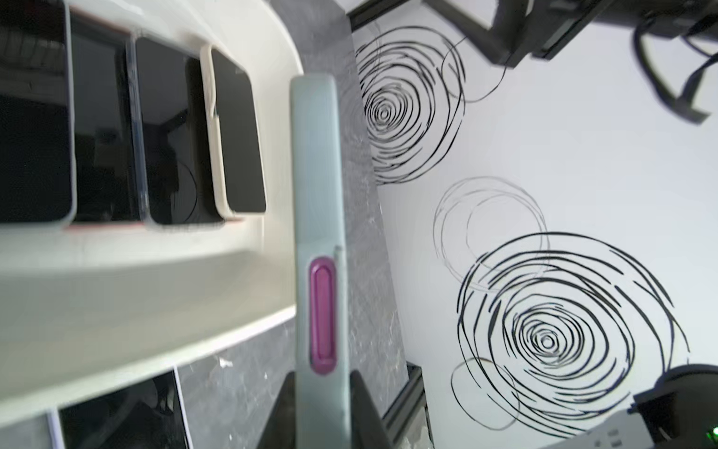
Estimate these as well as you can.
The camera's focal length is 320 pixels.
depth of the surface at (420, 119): 672 mm
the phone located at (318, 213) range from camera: 62 mm
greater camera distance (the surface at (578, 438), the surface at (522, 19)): the surface at (578, 438)
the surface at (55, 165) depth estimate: 167 mm
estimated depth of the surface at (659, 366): 540 mm
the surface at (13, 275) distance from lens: 162 mm
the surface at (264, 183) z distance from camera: 332 mm
